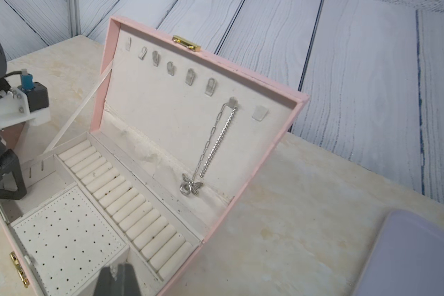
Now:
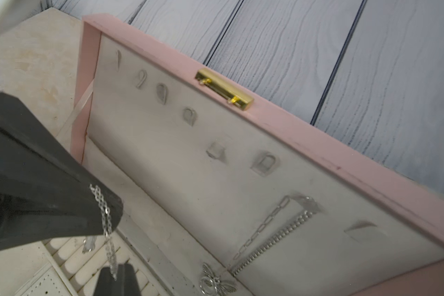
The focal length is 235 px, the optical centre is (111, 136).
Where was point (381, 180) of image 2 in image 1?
[262, 80]
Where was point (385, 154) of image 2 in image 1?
[347, 148]
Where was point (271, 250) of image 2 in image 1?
[220, 146]
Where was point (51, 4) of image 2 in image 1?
[80, 32]
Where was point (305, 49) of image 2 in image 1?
[277, 64]
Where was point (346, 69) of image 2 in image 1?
[309, 79]
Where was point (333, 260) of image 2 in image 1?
[249, 137]
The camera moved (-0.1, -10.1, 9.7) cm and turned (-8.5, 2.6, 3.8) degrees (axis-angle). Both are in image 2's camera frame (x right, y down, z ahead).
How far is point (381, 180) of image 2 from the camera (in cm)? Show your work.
In image 1: (262, 80)
Lens distortion: small
Without the rotation = (262, 80) rotated by (8.5, -2.6, -3.8) degrees = (249, 34)
Disparity in y = 34 − 180 = -146 px
Pixels from centre = 34 − 136 = -102 px
Depth = (focal length × move down − pixels from centre × move ahead) / disparity = (235 × (-10.1) − (-102) × 9.7) / (-146) = (-2373.5 − (-989.4)) / (-146) = -1384.1 / (-146) = 9.5 cm
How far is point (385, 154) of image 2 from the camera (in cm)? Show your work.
In image 1: (347, 148)
Lens distortion: small
Without the rotation = (347, 148) rotated by (8.5, -2.6, -3.8) degrees = (327, 98)
Disparity in x = 327 − 385 = -58 px
Pixels from centre = 327 − 111 = 216 px
Depth = (focal length × move right − pixels from centre × move ahead) / disparity = (235 × (-0.1) − 216 × 9.7) / (-58) = (-23.5 − 2095.2) / (-58) = -2118.7 / (-58) = 36.5 cm
